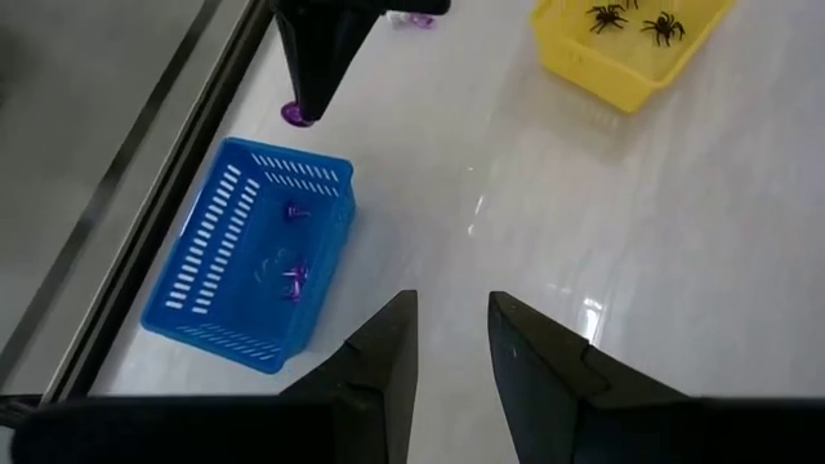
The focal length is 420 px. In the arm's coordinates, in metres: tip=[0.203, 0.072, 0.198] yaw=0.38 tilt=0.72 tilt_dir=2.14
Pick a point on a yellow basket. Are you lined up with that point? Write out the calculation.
Yellow basket: at (614, 62)
Where the gripper would land, going straight down: (478, 360)
Gap right in the picture ≈ 0.106 m
Gap up in the picture ≈ 0.192 m
Picture right, in the arm's axes = (cos(yaw), sin(yaw)) = (cos(0.38), sin(0.38)) = (0.929, 0.371)
Picture up, in the arm's axes = (-sin(yaw), cos(yaw)) = (-0.371, 0.929)
Move = gap right * picture right + gap up * picture up = 0.106 * (0.929, 0.371) + 0.192 * (-0.371, 0.929) = (0.027, 0.218) m
New position = tip + move = (0.203, 0.072) + (0.027, 0.218) = (0.230, 0.290) m
Distance to move = sqrt(0.027^2 + 0.218^2) = 0.220 m
Lined up (within 0.02 m)? 0.220 >= 0.02, so no
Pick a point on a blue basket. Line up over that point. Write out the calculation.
Blue basket: at (222, 308)
Where the gripper would land, going straight down: (478, 360)
Gap right in the picture ≈ -0.202 m
Gap up in the picture ≈ 0.041 m
Picture right, in the arm's axes = (cos(yaw), sin(yaw)) = (cos(0.38), sin(0.38)) = (0.929, 0.371)
Picture up, in the arm's axes = (-sin(yaw), cos(yaw)) = (-0.371, 0.929)
Move = gap right * picture right + gap up * picture up = -0.202 * (0.929, 0.371) + 0.041 * (-0.371, 0.929) = (-0.203, -0.037) m
New position = tip + move = (0.203, 0.072) + (-0.203, -0.037) = (0.000, 0.035) m
Distance to move = sqrt((-0.203)^2 + (-0.037)^2) = 0.206 m
Already lined up (within 0.02 m)? 0.206 >= 0.02, so no
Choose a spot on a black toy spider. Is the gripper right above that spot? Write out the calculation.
Black toy spider: at (665, 26)
Where the gripper would land, going straight down: (478, 360)
Gap right in the picture ≈ 0.172 m
Gap up in the picture ≈ 0.266 m
Picture right, in the arm's axes = (cos(yaw), sin(yaw)) = (cos(0.38), sin(0.38)) = (0.929, 0.371)
Picture up, in the arm's axes = (-sin(yaw), cos(yaw)) = (-0.371, 0.929)
Move = gap right * picture right + gap up * picture up = 0.172 * (0.929, 0.371) + 0.266 * (-0.371, 0.929) = (0.061, 0.311) m
New position = tip + move = (0.203, 0.072) + (0.061, 0.311) = (0.264, 0.383) m
Distance to move = sqrt(0.061^2 + 0.311^2) = 0.317 m
Lined up (within 0.02 m)? 0.317 >= 0.02, so no
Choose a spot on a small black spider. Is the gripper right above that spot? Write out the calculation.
Small black spider: at (609, 18)
Where the gripper would land, going straight down: (478, 360)
Gap right in the picture ≈ 0.129 m
Gap up in the picture ≈ 0.281 m
Picture right, in the arm's axes = (cos(yaw), sin(yaw)) = (cos(0.38), sin(0.38)) = (0.929, 0.371)
Picture up, in the arm's axes = (-sin(yaw), cos(yaw)) = (-0.371, 0.929)
Move = gap right * picture right + gap up * picture up = 0.129 * (0.929, 0.371) + 0.281 * (-0.371, 0.929) = (0.016, 0.309) m
New position = tip + move = (0.203, 0.072) + (0.016, 0.309) = (0.219, 0.381) m
Distance to move = sqrt(0.016^2 + 0.309^2) = 0.309 m
Lined up (within 0.02 m)? 0.309 >= 0.02, so no
